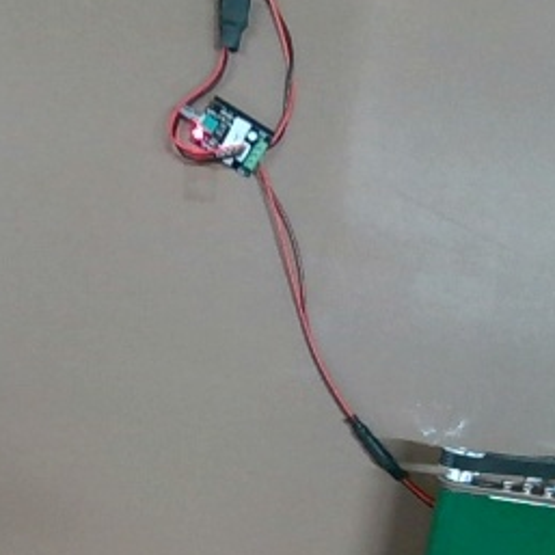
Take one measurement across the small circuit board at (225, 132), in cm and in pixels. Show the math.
Physical span ≈ 5.0 cm
Opposite edges: (201, 116), (262, 157)
Apparent span = sqrt((262 - 201)^2 + (157 - 116)^2) = 73 px
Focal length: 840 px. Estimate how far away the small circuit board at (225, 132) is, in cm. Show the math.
Depth = focal length * physical span / apparent span = 840 * 5.0 / 73 = 57.5 cm
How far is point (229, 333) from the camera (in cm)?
60.2
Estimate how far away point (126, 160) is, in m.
0.58
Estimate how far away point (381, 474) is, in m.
0.62
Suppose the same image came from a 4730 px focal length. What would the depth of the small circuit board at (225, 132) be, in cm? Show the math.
Depth = focal length * physical span / apparent span = 4730 * 5.0 / 73 = 324.0 cm
